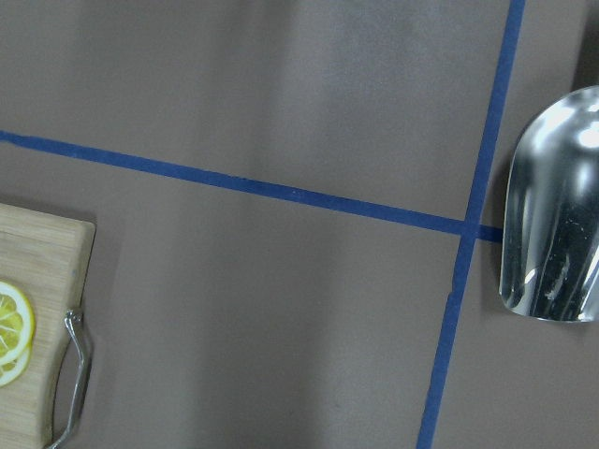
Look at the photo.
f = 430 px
Q: Depth reading at the spot at pixel 478,40 (mm)? Just the number.
A: 290
Q: Could you estimate how far the spot at pixel 5,181 is from the camera (mm)? Just the number.
A: 319
Q: How far do you reckon the spot at pixel 5,181 is from the spot at pixel 104,129 (mm)? Just the number.
A: 86
Q: What's the camera depth reading for the spot at pixel 60,364 (mm)? Just the number.
A: 305
